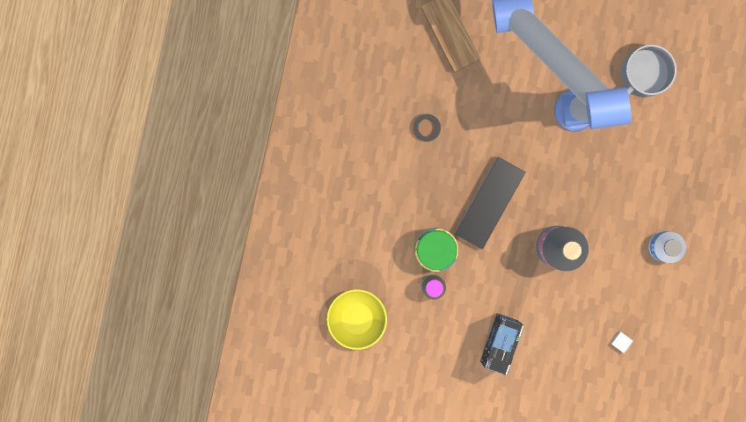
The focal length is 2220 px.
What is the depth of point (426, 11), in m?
3.931
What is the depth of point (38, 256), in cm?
457.8
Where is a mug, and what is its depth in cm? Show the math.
Location: (648, 71)
Edges: (623, 83), (673, 58)
Apparent span = √((673 - 623)² + (83 - 58)²) = 56 px
True span ≈ 10.1 cm
Distance = focal length × true span / apparent span = 2220 × 10.1 / 56 = 400.4 cm
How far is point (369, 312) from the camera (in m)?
3.969
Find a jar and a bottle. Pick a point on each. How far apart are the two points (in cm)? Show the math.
Jar: pixel (436, 250), depth ≈ 385.9 cm
Bottle: pixel (562, 248), depth ≈ 369.8 cm
Gap across the image ≈ 20.5 cm
Depth gap = 385.9 - 369.8 = 16.1 cm
Distance = √(gap across the image² + depth gap²) = √(20.5² + 16.1²) = 26.1 cm
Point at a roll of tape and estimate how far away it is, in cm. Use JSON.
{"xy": [420, 134], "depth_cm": 395.3}
